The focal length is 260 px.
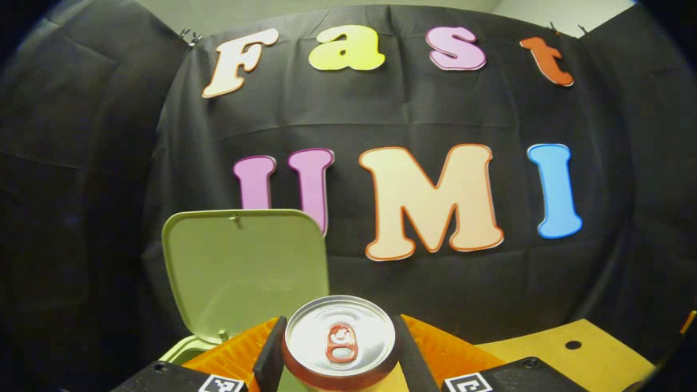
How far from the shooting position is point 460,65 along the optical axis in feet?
1.979

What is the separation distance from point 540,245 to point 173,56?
54.75 inches

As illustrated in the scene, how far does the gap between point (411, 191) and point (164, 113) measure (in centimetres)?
86.1

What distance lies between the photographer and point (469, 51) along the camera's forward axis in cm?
59.9

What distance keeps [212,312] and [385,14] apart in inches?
38.97

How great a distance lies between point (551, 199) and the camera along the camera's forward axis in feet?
1.729

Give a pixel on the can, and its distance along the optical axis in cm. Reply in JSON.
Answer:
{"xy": [340, 348], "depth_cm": 10.6}

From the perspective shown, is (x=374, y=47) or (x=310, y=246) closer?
(x=310, y=246)

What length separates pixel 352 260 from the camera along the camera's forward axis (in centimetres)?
59.7

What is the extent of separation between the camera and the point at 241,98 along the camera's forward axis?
2.217 feet

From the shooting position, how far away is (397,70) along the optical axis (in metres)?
0.632

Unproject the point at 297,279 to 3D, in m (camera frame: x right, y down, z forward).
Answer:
(-0.054, 0.100, 0.255)

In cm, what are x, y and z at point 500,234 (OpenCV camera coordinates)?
(37.6, 10.6, 54.9)

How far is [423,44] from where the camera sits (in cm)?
62.8

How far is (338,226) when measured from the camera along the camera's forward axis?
1.994ft

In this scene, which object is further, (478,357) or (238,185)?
(238,185)

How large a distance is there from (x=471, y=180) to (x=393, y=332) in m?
0.549

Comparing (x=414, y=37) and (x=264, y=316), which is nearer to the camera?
(x=264, y=316)
